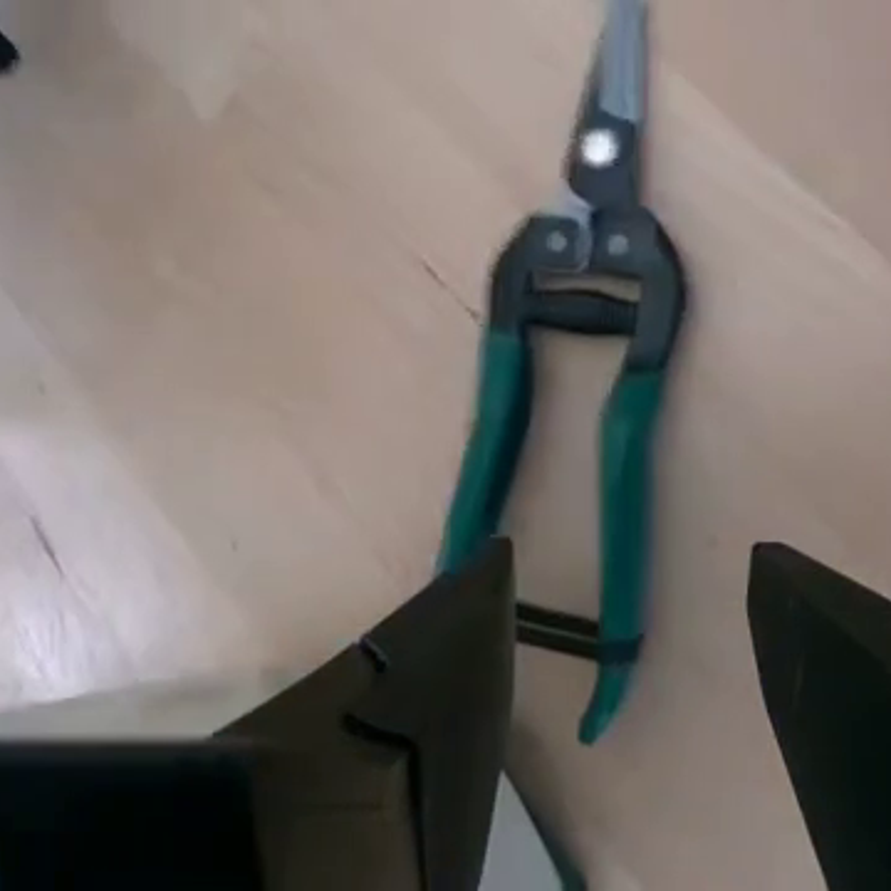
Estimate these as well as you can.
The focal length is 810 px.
1. From the tips of the fingers, how far forward along the approach axis is the green grip located at (632, 407)?
2.8 inches
